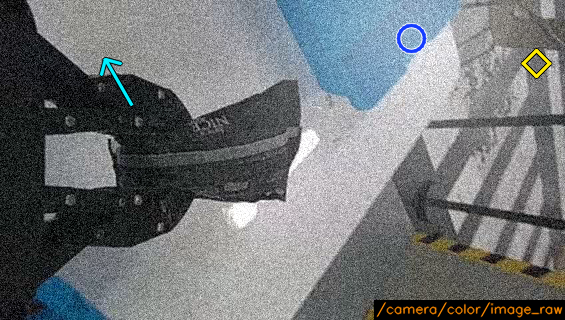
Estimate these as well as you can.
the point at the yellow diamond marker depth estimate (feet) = 11.4
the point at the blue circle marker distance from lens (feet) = 1.4
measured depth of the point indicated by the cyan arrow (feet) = 0.8
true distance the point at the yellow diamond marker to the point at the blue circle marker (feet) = 14.1
